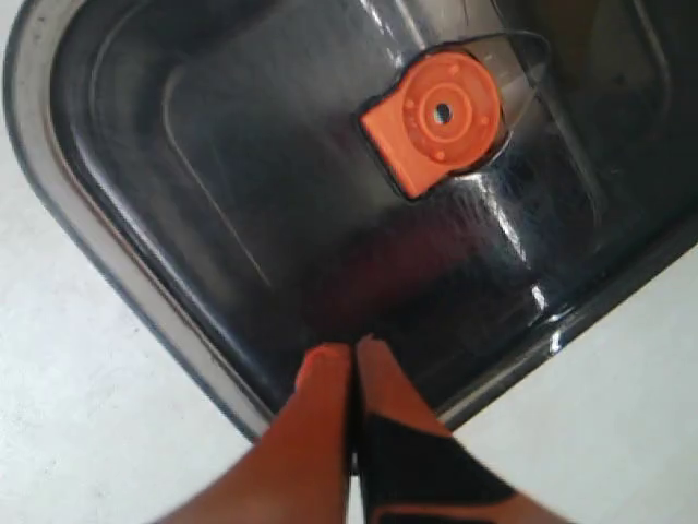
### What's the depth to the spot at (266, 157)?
8.0 inches.

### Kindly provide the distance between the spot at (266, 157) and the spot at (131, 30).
2.5 inches.

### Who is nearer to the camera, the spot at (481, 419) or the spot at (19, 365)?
The spot at (19, 365).

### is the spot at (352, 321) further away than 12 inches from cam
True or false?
False.

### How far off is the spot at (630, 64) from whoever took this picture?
8.3 inches.

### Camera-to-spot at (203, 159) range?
7.9 inches.

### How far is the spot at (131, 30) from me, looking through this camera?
7.4 inches.

